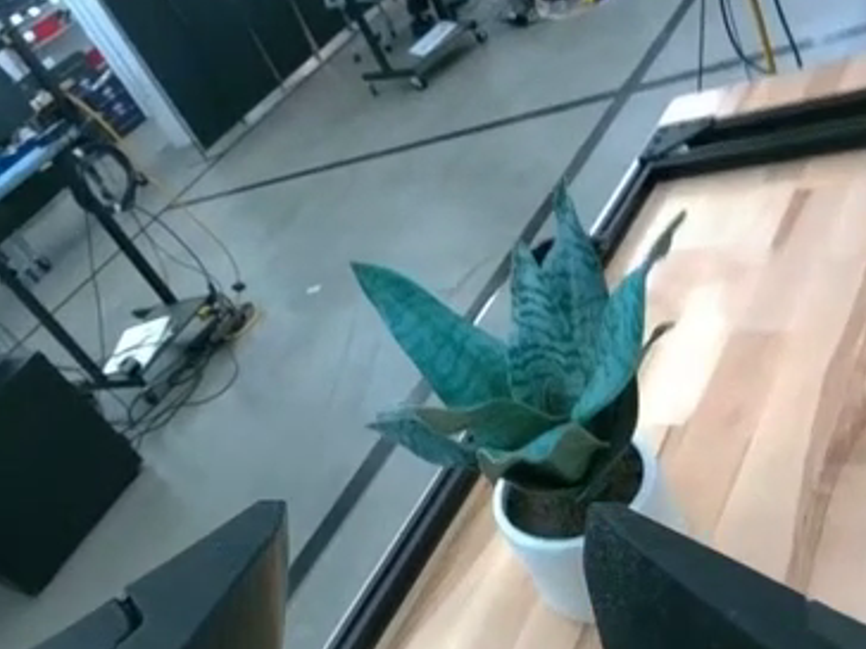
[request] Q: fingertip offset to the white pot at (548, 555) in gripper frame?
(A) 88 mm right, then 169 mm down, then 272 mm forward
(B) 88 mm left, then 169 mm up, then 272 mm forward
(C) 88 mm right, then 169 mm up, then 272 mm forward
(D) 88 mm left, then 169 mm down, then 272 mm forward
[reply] A
